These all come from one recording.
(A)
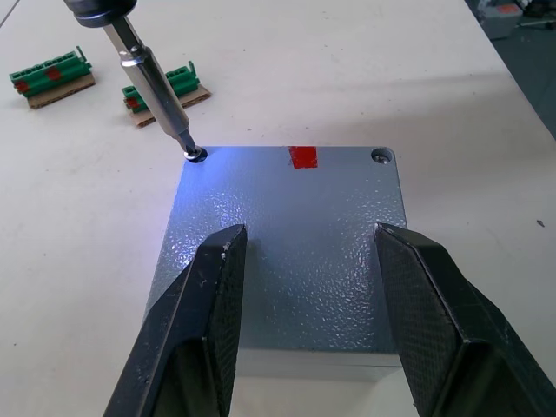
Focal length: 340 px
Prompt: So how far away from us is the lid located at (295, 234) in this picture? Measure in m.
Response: 0.102 m

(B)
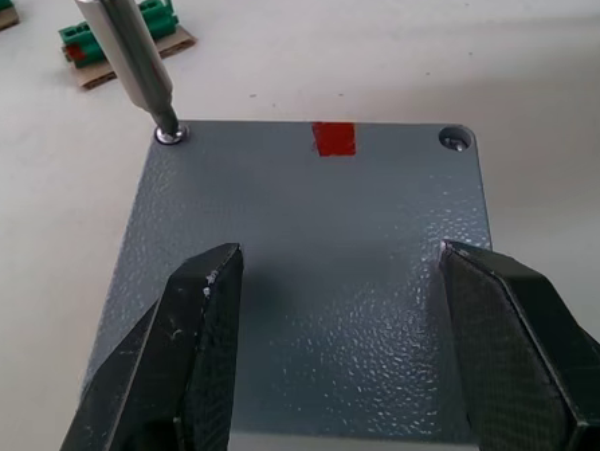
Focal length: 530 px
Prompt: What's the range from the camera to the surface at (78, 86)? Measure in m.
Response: 0.214 m

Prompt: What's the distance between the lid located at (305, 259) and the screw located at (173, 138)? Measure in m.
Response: 0.043 m

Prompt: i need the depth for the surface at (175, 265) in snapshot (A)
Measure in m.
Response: 0.097 m

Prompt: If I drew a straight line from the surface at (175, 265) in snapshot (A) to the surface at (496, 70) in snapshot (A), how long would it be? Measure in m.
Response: 0.255 m

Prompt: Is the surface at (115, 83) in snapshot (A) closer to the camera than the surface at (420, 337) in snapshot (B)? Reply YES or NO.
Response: NO

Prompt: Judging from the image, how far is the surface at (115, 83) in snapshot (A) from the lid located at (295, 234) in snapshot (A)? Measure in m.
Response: 0.205 m

